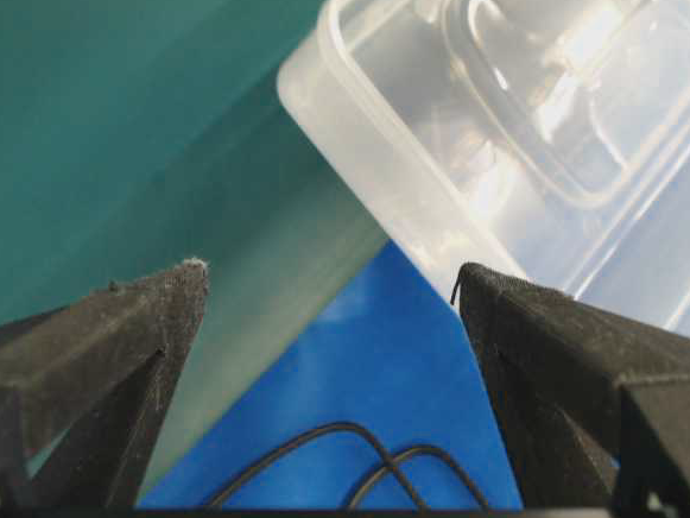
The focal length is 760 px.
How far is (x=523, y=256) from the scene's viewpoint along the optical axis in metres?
0.362

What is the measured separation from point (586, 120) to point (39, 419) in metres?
0.339

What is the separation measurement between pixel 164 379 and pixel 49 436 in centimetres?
4.8

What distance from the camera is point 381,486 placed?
13.76 inches

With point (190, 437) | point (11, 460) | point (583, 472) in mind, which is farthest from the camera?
point (190, 437)

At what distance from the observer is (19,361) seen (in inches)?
3.88

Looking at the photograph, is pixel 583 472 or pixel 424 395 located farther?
pixel 424 395

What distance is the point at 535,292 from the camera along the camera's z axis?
138 mm

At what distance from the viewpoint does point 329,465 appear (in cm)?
35.1

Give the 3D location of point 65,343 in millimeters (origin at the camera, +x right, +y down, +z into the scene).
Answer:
(-40, 12, 106)

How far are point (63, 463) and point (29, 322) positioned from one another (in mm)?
27

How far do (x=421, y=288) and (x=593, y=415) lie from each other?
29.3 cm

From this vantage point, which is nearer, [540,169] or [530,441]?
[530,441]

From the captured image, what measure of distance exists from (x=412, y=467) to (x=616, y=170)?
0.587 feet

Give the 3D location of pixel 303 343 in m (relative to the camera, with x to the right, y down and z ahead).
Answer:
(-0.021, 0.043, 0.382)

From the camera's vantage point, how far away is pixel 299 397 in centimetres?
36.7

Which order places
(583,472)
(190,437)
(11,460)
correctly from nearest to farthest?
1. (11,460)
2. (583,472)
3. (190,437)

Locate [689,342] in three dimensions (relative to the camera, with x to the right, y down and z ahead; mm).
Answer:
(49, 12, 109)

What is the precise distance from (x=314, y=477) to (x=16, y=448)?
273 millimetres

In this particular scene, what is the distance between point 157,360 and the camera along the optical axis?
0.463ft

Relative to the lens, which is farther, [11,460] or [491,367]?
[491,367]

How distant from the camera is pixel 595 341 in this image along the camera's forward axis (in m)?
0.110

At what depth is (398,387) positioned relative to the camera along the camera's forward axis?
1.192 feet
